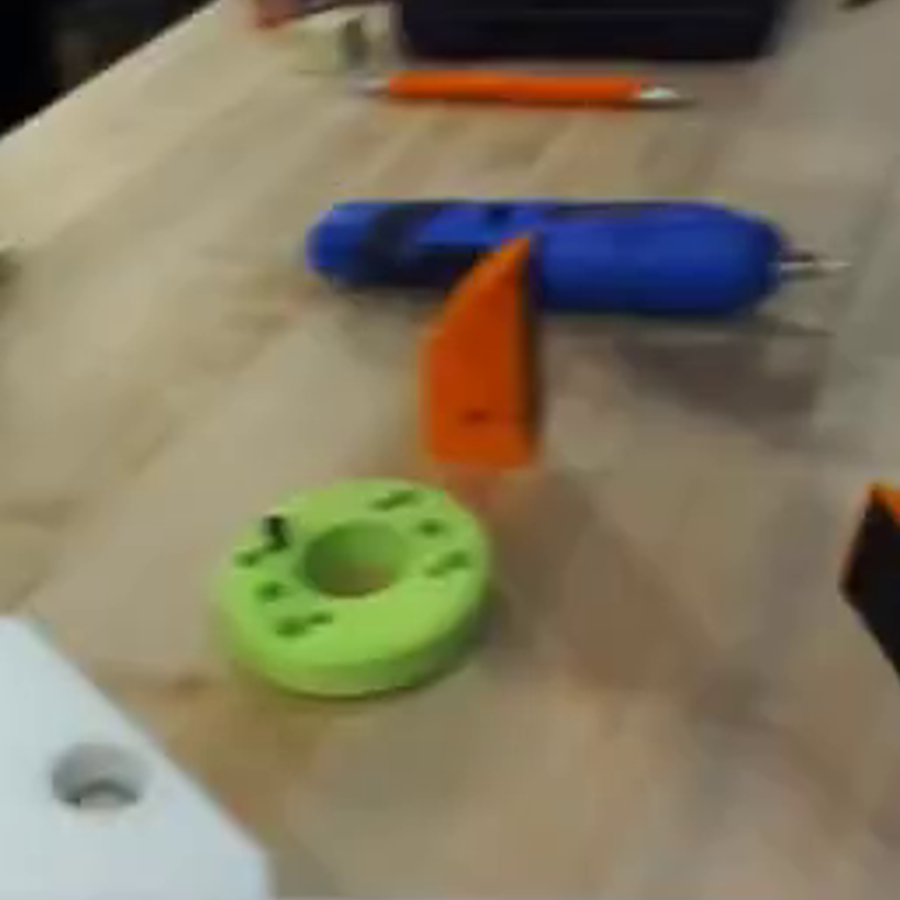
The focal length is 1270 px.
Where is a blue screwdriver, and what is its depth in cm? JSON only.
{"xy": [632, 257], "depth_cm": 51.6}
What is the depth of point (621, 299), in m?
0.53
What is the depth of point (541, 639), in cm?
40.4
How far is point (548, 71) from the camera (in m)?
0.78
